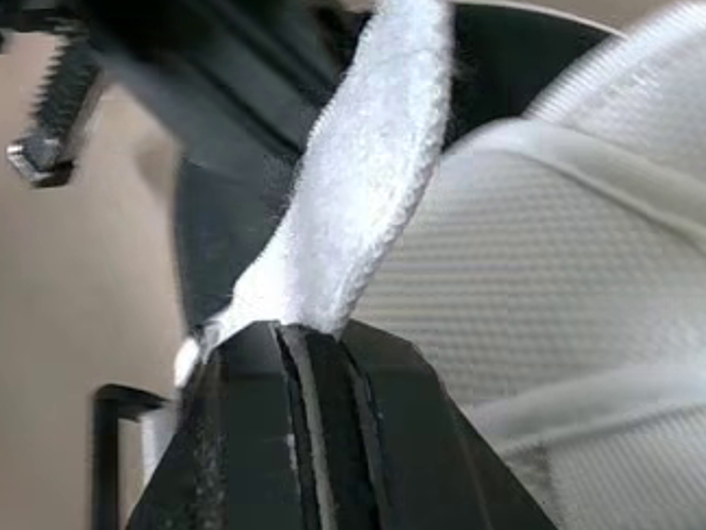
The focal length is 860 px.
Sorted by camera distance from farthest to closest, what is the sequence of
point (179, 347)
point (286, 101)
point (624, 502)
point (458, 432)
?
point (179, 347) > point (286, 101) > point (624, 502) > point (458, 432)

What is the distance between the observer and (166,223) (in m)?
0.195

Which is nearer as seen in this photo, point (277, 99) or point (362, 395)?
point (362, 395)

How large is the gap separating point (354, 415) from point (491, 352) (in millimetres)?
44

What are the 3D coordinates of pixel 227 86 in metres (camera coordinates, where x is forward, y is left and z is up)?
(0.134, 0.020, 0.028)

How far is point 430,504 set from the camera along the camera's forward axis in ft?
0.209

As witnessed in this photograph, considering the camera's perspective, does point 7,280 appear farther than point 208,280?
Yes

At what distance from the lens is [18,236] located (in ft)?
0.719

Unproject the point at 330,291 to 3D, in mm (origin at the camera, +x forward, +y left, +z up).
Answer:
(87, 3, -3)

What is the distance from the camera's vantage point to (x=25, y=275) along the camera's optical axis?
21.5cm

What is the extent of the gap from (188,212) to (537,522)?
0.374ft

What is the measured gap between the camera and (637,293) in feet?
0.369

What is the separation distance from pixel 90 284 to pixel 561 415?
132mm

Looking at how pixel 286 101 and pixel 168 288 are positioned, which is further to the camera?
pixel 168 288

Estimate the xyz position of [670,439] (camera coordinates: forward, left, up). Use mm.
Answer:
(99, -34, -19)

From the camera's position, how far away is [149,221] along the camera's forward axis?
0.198 meters

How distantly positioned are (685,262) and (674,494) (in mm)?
32

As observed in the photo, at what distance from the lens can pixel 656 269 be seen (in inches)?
4.49

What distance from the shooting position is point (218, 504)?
6.2 centimetres

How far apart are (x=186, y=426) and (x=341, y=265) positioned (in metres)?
0.023

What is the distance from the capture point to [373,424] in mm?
70

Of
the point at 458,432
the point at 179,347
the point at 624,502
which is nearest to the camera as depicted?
the point at 458,432
